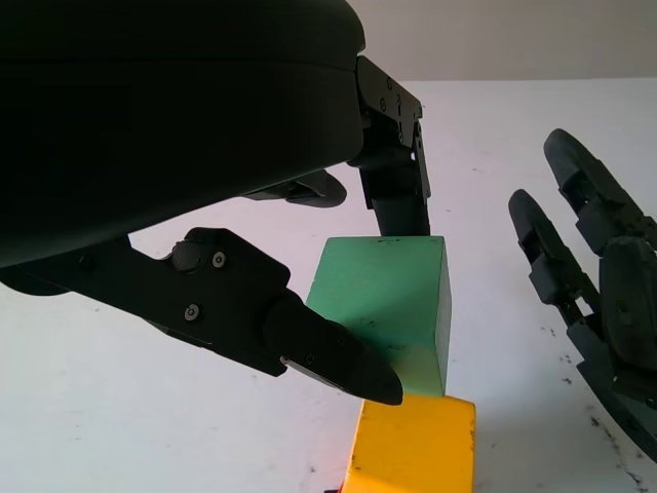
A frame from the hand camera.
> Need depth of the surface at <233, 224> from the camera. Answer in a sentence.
The estimated depth of the surface at <233, 224> from the camera is 37.1 cm.
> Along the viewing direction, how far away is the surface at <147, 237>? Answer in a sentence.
In camera coordinates, the surface at <147, 237> has a depth of 35.9 cm.
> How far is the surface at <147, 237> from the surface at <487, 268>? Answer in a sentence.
In the real scene, the surface at <147, 237> and the surface at <487, 268> are separated by 30.2 cm, point to point.
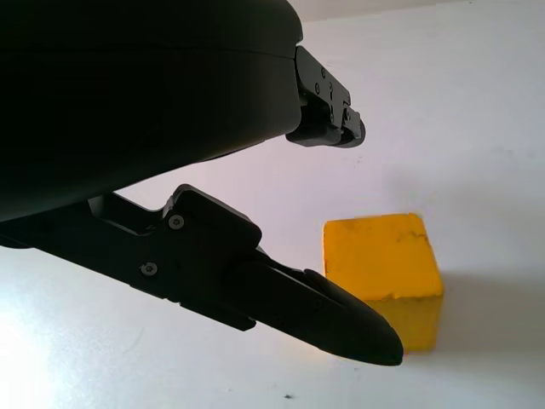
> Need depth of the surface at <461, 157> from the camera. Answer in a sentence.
The estimated depth of the surface at <461, 157> from the camera is 27.2 cm.
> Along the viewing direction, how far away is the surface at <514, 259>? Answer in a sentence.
In camera coordinates, the surface at <514, 259> has a depth of 20.1 cm.
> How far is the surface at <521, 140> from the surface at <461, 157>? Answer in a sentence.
In the real scene, the surface at <521, 140> and the surface at <461, 157> are separated by 5.0 cm, point to point.
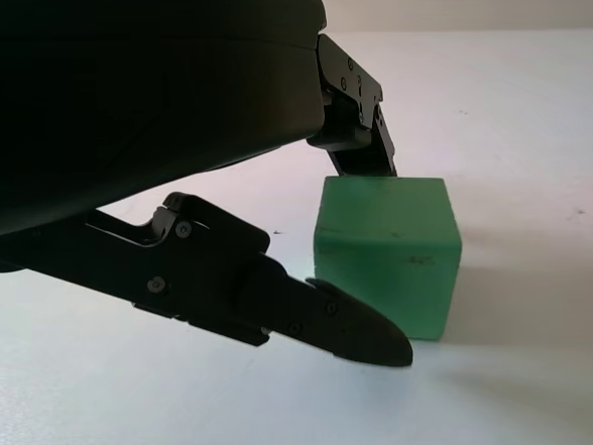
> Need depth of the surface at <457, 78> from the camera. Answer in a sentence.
The estimated depth of the surface at <457, 78> from the camera is 40.4 cm.
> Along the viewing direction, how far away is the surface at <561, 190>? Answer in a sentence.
In camera coordinates, the surface at <561, 190> has a depth of 24.5 cm.
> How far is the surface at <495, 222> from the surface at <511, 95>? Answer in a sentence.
In the real scene, the surface at <495, 222> and the surface at <511, 95> are separated by 20.2 cm, point to point.
